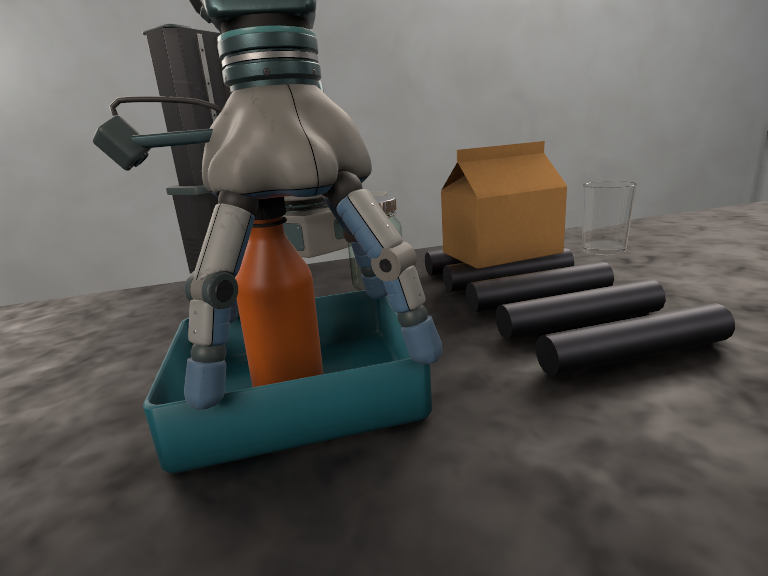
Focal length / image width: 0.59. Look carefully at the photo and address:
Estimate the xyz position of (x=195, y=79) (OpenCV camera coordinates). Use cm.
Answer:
(-37.0, -40.9, 90.1)

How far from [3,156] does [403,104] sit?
1.899m

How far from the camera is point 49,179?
7.059 feet

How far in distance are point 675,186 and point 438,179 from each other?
64.57 inches

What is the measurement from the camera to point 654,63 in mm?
2698

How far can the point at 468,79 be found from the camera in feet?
8.107

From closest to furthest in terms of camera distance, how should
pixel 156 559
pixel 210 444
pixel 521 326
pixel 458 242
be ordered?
pixel 156 559, pixel 210 444, pixel 521 326, pixel 458 242

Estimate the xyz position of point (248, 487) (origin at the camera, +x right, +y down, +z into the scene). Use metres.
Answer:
(-0.080, 0.117, 0.270)

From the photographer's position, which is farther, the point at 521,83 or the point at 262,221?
the point at 521,83

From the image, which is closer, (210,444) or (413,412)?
(210,444)

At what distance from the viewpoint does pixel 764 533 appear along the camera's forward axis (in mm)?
216

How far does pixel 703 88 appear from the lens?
9.268 feet

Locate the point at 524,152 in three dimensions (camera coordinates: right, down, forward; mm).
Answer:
(167, -161, 547)

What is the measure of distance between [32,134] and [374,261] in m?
2.499

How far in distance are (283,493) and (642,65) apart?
321.5 centimetres

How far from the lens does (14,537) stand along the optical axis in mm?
248

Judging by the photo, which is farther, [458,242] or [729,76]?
[729,76]

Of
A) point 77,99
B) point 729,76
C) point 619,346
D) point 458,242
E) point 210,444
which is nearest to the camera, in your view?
point 210,444

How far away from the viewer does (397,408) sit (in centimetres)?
30.7

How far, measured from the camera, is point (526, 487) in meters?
0.254

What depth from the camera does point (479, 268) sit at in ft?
1.713

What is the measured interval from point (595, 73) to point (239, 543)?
3041mm

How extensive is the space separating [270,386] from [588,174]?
9.703 ft
